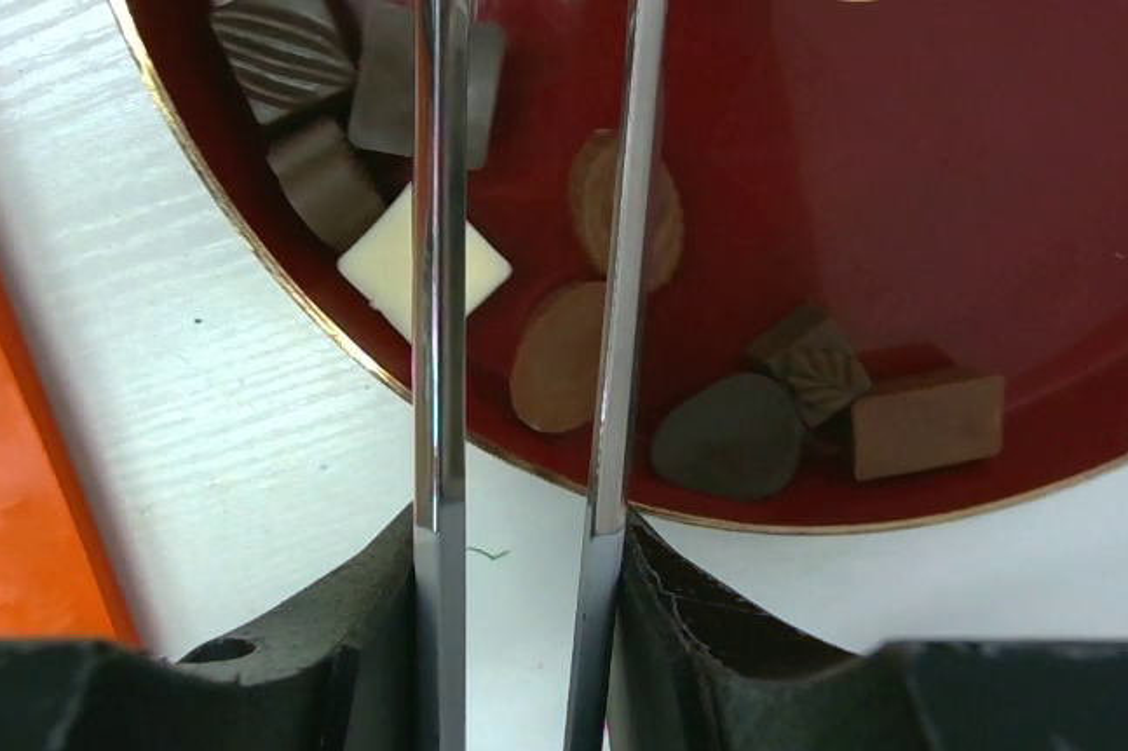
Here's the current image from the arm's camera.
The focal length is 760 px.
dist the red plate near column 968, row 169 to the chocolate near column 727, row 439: 3.3 inches
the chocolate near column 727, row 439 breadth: 1.3 inches
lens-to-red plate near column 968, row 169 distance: 6.8 inches
